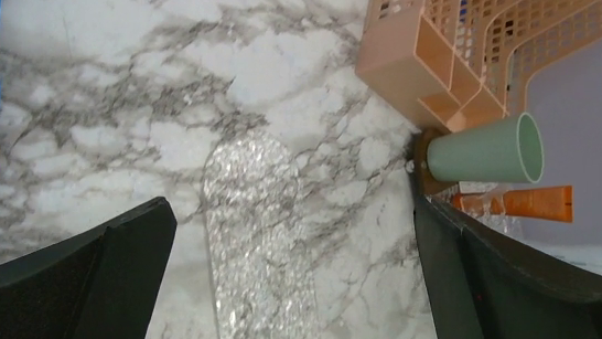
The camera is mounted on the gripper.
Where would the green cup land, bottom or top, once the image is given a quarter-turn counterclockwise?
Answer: Top.
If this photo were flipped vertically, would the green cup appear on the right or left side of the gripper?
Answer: Right.
